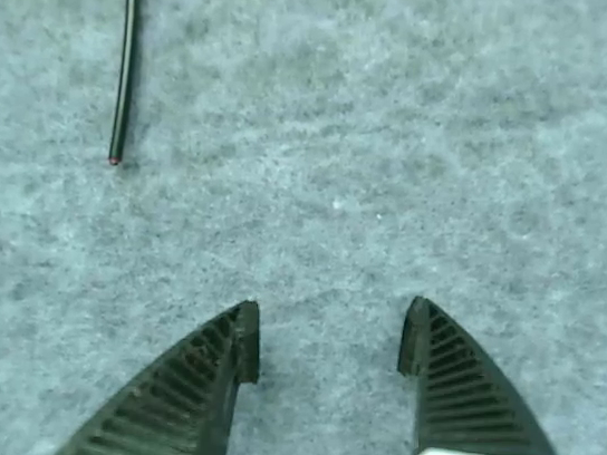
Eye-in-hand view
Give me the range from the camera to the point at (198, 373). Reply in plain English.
95mm, roughly.

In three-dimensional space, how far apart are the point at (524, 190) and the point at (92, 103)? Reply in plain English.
Around 115mm, point to point.

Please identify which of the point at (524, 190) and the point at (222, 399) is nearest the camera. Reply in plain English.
The point at (222, 399) is closer to the camera.

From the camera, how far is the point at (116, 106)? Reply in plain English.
Approximately 131mm.

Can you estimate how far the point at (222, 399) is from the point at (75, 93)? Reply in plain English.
Close to 93mm.

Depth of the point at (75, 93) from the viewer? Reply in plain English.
135mm from the camera.

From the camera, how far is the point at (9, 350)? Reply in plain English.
131mm.

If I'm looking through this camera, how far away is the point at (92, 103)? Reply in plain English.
Roughly 135mm from the viewpoint.

